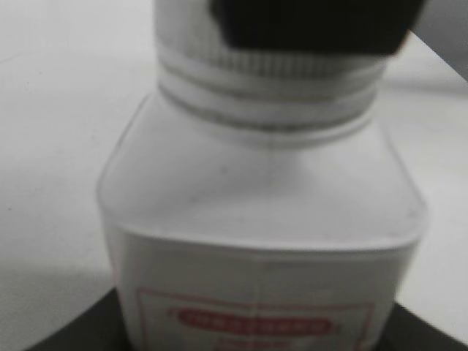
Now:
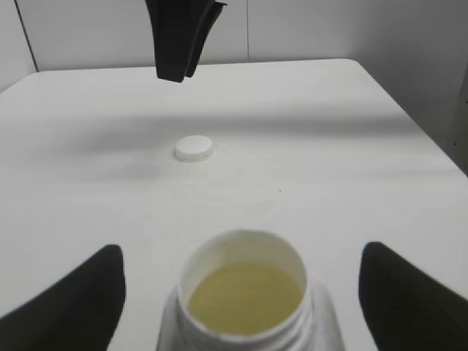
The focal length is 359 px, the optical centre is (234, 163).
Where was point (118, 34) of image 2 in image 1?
out of view
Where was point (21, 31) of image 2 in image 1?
out of view
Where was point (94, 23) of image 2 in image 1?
out of view
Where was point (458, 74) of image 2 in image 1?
out of view
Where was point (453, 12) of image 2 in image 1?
out of view
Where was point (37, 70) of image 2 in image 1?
out of view
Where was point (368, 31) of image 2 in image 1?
out of view
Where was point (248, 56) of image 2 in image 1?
out of view
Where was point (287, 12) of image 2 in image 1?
out of view
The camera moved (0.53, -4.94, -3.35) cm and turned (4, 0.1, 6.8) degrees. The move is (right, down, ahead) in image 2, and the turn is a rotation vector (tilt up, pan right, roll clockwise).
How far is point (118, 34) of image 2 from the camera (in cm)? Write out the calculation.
In image 1: out of view, so can't triangulate
Estimated depth ≈ 62.4 cm
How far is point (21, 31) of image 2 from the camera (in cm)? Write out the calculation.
In image 1: out of view, so can't triangulate
Estimated depth ≈ 61.8 cm
